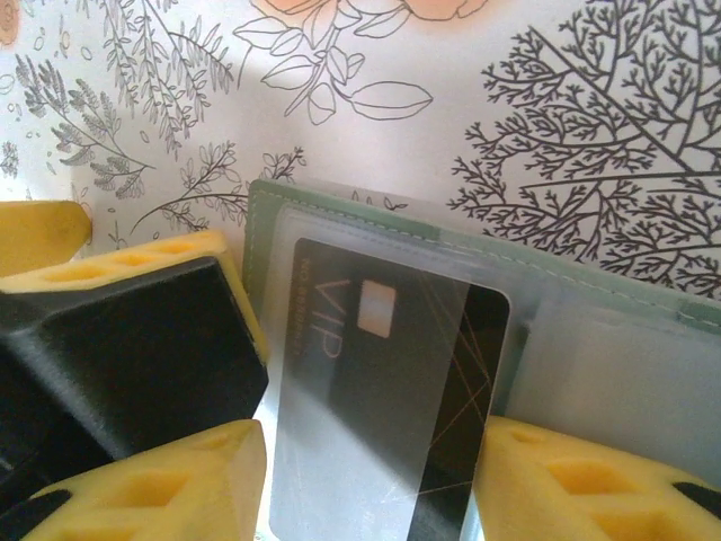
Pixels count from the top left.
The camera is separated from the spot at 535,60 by 8 cm.
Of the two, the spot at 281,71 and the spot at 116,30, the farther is the spot at 116,30.
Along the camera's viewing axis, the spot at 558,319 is 8 cm out.
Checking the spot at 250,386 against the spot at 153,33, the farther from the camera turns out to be the spot at 153,33.
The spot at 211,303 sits 9 cm from the camera.
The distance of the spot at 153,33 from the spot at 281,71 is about 6 cm.
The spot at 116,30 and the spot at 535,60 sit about 14 cm from each other.
